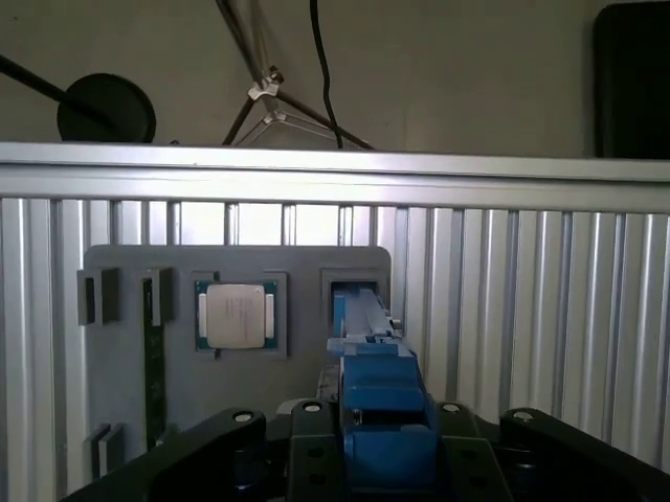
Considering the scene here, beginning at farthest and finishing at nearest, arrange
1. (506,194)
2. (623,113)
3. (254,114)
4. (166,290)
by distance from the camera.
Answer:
(623,113)
(254,114)
(506,194)
(166,290)

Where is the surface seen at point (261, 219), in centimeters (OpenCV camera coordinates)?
(-5.3, -2.4, 28.6)

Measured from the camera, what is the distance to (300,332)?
0.28m

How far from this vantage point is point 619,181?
0.30 metres

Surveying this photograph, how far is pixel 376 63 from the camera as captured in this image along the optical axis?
1.10 m

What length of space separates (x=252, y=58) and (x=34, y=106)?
82.8 centimetres

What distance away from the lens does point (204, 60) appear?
3.592 feet

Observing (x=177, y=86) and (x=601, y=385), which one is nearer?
(x=601, y=385)

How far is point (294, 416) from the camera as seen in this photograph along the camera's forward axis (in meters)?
0.10

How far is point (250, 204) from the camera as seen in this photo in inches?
11.24

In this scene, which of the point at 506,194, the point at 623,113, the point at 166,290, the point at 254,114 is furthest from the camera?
the point at 623,113

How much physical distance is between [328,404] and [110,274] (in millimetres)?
216

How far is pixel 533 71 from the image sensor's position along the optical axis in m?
1.12

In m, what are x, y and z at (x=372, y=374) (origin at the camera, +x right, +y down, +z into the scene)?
(0.009, 0.033, 0.110)

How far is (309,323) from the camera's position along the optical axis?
0.28m

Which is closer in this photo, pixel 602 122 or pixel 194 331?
pixel 194 331

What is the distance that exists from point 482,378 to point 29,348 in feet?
1.06

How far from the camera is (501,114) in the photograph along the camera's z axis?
3.683 feet

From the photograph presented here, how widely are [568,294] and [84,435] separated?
1.196 ft

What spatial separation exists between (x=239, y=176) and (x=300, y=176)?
43mm

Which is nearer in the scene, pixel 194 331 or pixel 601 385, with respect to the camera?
pixel 194 331

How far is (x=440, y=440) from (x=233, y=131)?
0.82 metres

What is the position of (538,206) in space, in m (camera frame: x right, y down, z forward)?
(0.146, -0.034, 0.294)
